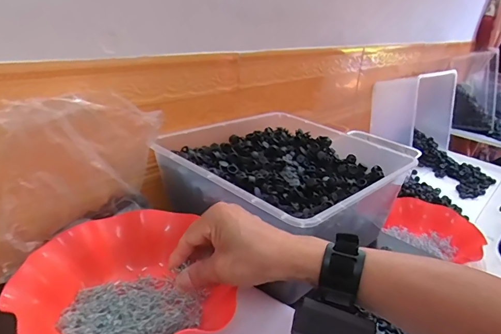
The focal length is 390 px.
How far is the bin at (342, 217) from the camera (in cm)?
59.2
